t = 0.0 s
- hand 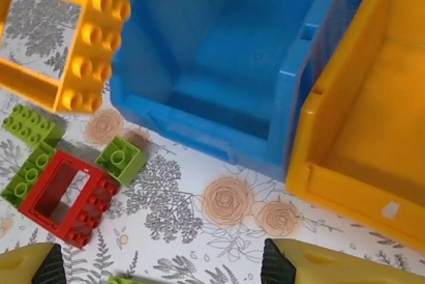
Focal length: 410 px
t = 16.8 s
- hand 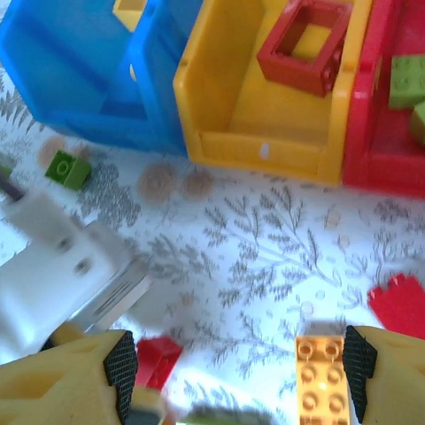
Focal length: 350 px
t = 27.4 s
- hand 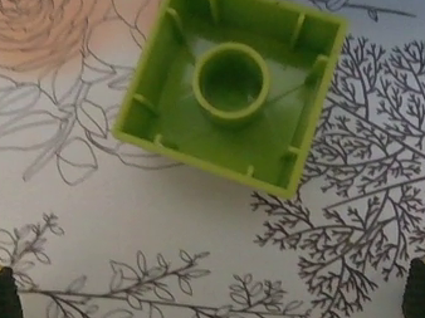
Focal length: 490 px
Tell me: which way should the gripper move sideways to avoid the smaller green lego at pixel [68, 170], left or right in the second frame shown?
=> right
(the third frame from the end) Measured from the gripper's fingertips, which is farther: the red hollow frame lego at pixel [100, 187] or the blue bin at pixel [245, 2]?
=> blue bin
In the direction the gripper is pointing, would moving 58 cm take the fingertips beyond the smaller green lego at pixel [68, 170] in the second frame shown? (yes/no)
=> Yes.
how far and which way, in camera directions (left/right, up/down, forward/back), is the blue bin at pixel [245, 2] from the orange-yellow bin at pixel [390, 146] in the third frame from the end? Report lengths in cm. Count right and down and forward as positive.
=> [-8.1, -13.8, 12.5]
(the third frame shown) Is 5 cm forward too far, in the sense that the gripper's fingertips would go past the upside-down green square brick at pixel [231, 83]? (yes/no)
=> Yes.
